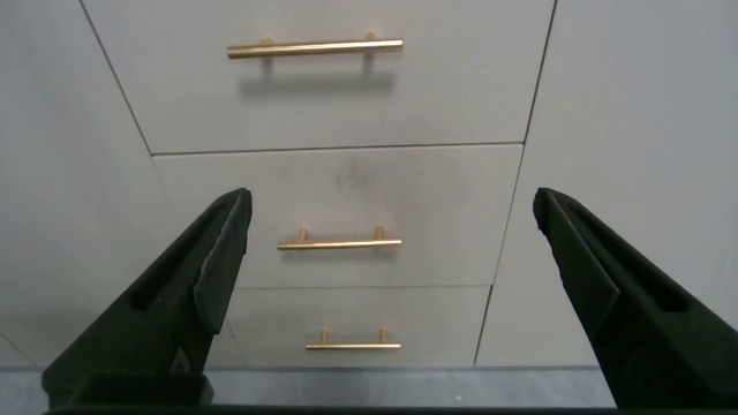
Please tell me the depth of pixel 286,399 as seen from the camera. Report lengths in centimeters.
~72.2 cm

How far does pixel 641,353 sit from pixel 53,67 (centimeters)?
~47.8 cm

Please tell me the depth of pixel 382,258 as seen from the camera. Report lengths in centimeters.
~52.4 cm

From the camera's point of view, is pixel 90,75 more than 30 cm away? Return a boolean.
True

